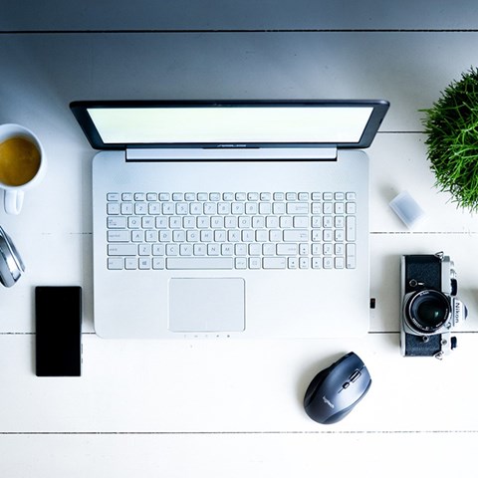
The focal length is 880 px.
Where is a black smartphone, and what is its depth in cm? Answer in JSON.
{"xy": [58, 331], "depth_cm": 124.3}
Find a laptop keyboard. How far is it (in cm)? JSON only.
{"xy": [231, 230], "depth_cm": 122.0}
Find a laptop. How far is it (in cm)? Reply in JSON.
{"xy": [229, 217], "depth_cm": 122.0}
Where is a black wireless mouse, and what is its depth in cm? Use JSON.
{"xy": [337, 389], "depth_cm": 121.4}
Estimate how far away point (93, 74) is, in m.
1.232
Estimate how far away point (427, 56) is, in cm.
123.6
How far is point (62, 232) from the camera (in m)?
1.248
